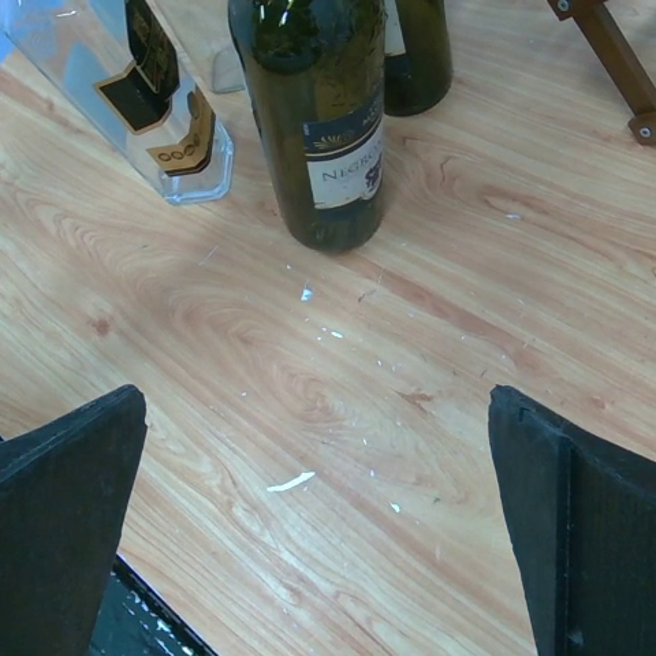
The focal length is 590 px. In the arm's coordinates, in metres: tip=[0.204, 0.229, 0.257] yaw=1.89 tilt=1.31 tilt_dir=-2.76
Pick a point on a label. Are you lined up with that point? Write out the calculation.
Label: at (342, 140)
Where the gripper would land if lowered straight down: (424, 516)
Offset right in the picture ≈ -0.019 m
Offset up in the picture ≈ 0.187 m
Picture right, in the arm's axes = (cos(yaw), sin(yaw)) = (cos(1.89), sin(1.89)) = (-0.314, 0.949)
Picture up, in the arm's axes = (-sin(yaw), cos(yaw)) = (-0.949, -0.314)
Move = offset right × picture right + offset up × picture up = -0.019 × (-0.314, 0.949) + 0.187 × (-0.949, -0.314) = (-0.171, -0.077) m
Goal = tip + move = (0.204, 0.229) + (-0.171, -0.077) = (0.033, 0.152) m
Length of the move = √((-0.171)² + (-0.077)²) = 0.188 m
Lined up (within 0.02 m)? 0.188 ≥ 0.02, so no
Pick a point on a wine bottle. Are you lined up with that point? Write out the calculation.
Wine bottle: at (418, 58)
Where the gripper would land if lowered straight down: (424, 516)
Offset right in the picture ≈ 0.024 m
Offset up in the picture ≈ 0.307 m
Picture right, in the arm's axes = (cos(yaw), sin(yaw)) = (cos(1.89), sin(1.89)) = (-0.314, 0.949)
Picture up, in the arm's axes = (-sin(yaw), cos(yaw)) = (-0.949, -0.314)
Move = offset right × picture right + offset up × picture up = 0.024 × (-0.314, 0.949) + 0.307 × (-0.949, -0.314) = (-0.299, -0.074) m
Goal = tip + move = (0.204, 0.229) + (-0.299, -0.074) = (-0.095, 0.155) m
Length of the move = √((-0.299)² + (-0.074)²) = 0.308 m
Lined up (within 0.02 m)? 0.308 ≥ 0.02, so no
